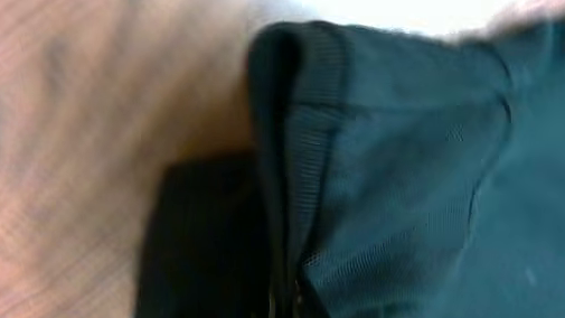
- From where the camera sits, does the surface at <493, 85> lie nearer than the surface at <520, 248>? (yes/no)
- Yes.
- From where the camera sits, does the surface at <528, 58> lie nearer than the surface at <311, 307>? (yes/no)
- No.
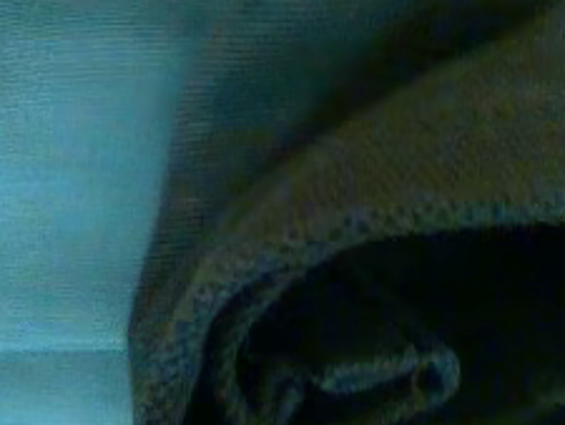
- From where the camera sits, does the surface at <398, 398> lie nearer than the surface at <33, 320>? (yes/no)
- Yes.
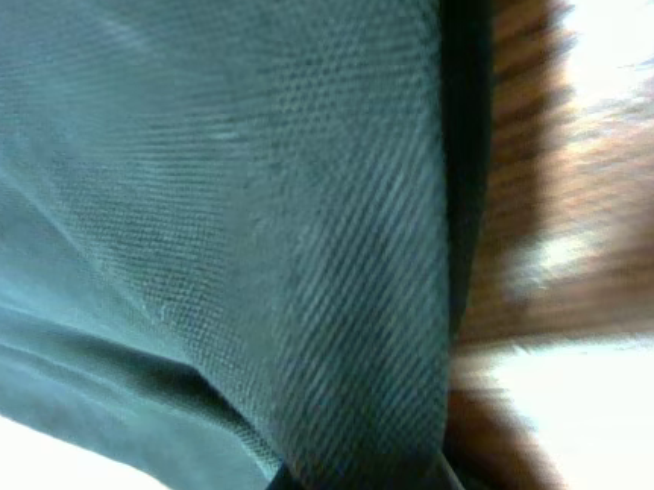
- From where the camera sits, does the surface at <88, 430> lie nearer than the surface at <325, 181>? (yes/no)
- No.
